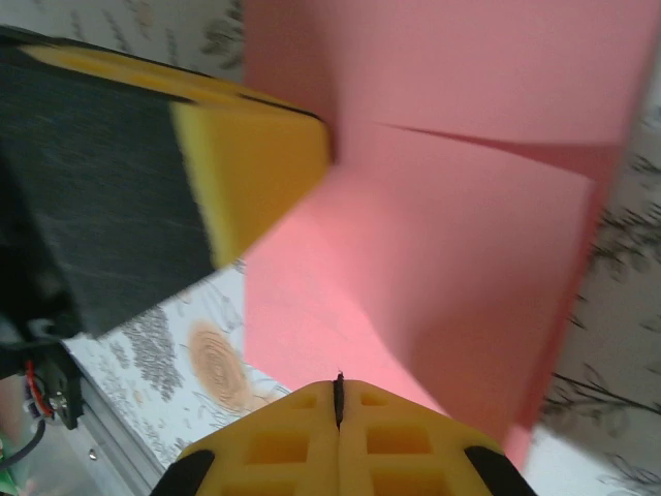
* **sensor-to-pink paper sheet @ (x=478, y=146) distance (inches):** 3.3
